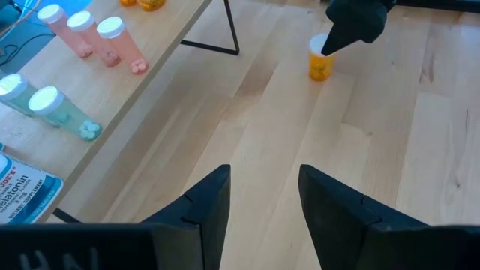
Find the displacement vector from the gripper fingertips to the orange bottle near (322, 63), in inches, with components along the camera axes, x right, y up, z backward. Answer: 4.7, 5.4, -10.9
